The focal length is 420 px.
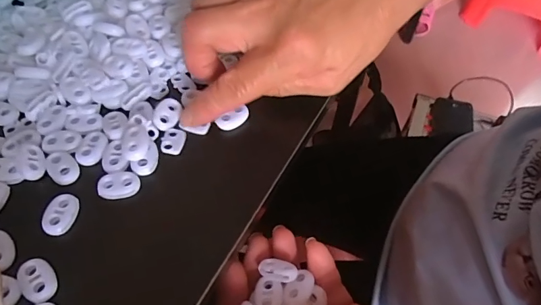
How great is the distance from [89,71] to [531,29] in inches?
70.77

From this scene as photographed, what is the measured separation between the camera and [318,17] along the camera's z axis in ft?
0.741

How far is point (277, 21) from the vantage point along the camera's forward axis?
0.224 meters

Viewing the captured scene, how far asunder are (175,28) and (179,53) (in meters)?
0.033

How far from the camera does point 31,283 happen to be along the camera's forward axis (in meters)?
0.202

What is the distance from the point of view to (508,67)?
1673 millimetres

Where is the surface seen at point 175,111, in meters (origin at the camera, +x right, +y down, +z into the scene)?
(-0.060, -0.026, 0.261)

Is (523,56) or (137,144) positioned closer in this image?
(137,144)

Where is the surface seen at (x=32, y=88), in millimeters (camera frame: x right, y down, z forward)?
(-150, -40, 263)

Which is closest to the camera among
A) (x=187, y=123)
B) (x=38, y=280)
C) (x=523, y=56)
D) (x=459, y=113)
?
(x=38, y=280)

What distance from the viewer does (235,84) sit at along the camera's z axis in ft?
0.763

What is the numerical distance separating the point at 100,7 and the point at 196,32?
0.135 metres

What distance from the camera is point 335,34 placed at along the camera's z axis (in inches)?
8.97

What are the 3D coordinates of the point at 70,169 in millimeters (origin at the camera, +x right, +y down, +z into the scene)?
(-114, 9, 238)

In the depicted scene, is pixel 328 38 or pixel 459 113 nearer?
pixel 328 38

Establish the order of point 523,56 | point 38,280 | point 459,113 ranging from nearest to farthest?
1. point 38,280
2. point 459,113
3. point 523,56

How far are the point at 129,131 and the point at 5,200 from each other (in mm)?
76

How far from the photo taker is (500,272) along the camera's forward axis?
24.7 centimetres

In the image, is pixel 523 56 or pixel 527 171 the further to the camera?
pixel 523 56

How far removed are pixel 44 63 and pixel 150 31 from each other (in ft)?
0.236

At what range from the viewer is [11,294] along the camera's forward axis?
200 mm

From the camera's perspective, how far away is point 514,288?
0.241 meters

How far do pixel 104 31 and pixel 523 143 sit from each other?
30.6 centimetres
